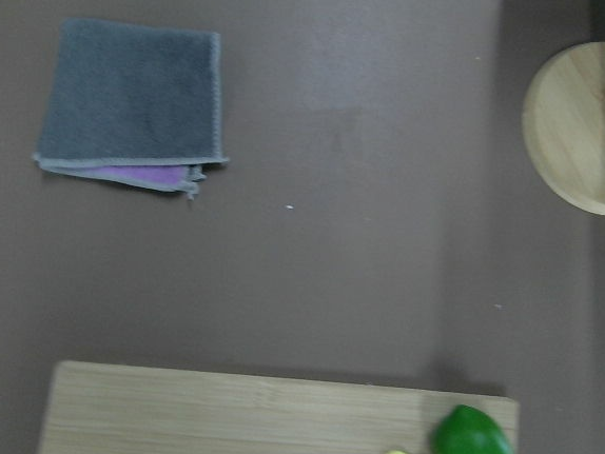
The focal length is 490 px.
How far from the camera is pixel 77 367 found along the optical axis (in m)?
0.337

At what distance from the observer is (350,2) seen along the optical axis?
0.413 meters

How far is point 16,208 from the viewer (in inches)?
14.35

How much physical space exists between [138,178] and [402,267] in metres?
0.212

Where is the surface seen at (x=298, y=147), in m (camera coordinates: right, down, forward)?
(-0.003, -0.063, 0.389)

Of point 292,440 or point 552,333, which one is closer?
point 292,440

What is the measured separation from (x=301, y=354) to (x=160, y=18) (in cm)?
28.9

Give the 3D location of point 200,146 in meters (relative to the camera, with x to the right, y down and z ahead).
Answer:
(-0.077, -0.061, 0.374)

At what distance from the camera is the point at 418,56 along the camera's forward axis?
0.410m

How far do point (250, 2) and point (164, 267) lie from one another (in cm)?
22.7

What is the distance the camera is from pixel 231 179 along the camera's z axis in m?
0.381

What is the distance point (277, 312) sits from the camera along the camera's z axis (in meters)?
0.367

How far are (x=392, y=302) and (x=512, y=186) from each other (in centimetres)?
14.0

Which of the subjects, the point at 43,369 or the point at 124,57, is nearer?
the point at 43,369

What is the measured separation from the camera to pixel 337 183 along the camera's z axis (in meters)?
0.387

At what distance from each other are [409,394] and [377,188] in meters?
0.158

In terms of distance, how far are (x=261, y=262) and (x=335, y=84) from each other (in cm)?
15.7

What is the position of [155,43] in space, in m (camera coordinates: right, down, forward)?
(-0.113, -0.142, 0.381)

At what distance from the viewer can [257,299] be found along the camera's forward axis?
14.47 inches

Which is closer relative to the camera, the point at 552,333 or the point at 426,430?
the point at 426,430

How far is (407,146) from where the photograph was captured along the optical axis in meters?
0.396
